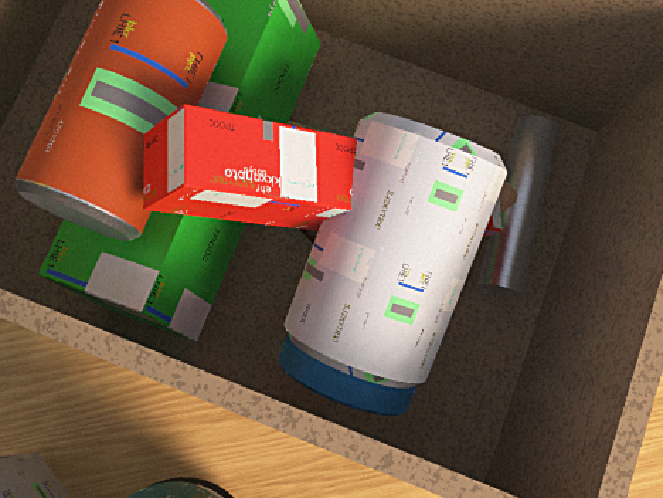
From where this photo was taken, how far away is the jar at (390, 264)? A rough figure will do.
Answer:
about 38 cm
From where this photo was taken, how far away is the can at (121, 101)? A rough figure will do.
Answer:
about 37 cm
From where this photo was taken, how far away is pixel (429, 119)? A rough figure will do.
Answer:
about 53 cm
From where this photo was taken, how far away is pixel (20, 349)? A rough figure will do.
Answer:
about 48 cm
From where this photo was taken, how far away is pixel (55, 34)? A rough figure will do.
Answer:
about 53 cm
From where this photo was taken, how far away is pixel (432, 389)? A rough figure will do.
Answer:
about 49 cm
